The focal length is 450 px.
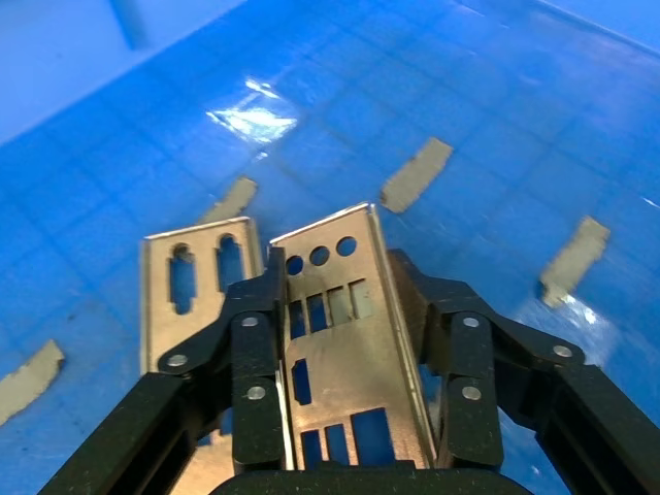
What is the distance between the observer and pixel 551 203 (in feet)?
0.842

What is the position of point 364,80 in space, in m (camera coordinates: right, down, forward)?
(0.023, -0.111, 0.301)

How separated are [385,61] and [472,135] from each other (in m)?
0.083

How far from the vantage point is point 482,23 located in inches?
13.12

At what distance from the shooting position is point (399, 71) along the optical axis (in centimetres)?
30.6

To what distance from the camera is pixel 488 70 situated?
0.308 m

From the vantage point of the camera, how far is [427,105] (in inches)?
11.48

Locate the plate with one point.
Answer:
(338,341)

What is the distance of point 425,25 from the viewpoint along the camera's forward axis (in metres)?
0.331

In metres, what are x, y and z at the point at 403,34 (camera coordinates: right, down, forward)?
(0.052, -0.153, 0.325)

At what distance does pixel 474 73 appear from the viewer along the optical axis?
307 mm

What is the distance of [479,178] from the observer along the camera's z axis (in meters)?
0.265
